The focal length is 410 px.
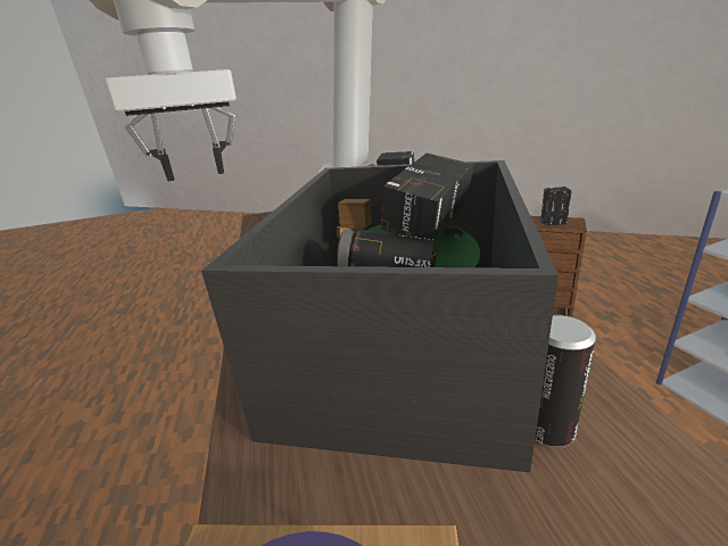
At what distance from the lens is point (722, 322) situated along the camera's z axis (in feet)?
5.38

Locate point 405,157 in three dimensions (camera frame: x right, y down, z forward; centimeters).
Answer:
(8.4, -23.3, 82.2)

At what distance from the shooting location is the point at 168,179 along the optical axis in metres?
0.55

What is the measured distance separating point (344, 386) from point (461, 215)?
407 millimetres

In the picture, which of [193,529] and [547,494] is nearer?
[193,529]

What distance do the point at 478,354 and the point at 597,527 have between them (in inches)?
7.17

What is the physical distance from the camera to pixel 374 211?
72.3 cm

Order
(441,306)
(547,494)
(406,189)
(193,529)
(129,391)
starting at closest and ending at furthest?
(193,529), (441,306), (547,494), (406,189), (129,391)

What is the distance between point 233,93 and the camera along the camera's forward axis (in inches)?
20.69

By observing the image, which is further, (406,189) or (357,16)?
(357,16)

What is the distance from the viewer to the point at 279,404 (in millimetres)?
430

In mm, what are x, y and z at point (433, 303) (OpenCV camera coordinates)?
(58, 25, 337)

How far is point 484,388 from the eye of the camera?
367mm

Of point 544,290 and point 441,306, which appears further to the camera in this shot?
point 441,306

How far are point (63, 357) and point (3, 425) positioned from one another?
18.69 inches

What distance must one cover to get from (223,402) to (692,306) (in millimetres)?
2452

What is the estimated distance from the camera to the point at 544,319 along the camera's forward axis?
32.3 cm

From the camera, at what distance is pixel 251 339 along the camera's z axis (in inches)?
15.57

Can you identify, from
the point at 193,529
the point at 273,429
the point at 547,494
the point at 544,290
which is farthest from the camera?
the point at 273,429

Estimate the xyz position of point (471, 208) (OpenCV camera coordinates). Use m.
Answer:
(0.181, -0.108, 0.687)

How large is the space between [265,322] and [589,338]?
29.9 centimetres

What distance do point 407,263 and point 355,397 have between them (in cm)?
17.9

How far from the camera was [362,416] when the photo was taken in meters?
0.41
